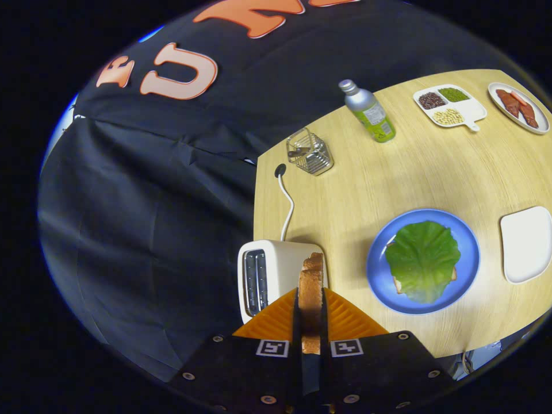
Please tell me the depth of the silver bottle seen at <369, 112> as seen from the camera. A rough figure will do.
280 mm

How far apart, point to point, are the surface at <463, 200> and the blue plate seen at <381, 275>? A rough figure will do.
226 mm

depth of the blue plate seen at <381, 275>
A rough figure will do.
283 mm

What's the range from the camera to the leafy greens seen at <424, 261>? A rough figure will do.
224 mm

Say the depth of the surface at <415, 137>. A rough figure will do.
305 mm

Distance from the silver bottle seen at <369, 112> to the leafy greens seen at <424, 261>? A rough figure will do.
324 mm

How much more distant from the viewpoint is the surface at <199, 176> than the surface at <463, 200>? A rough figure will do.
716 mm

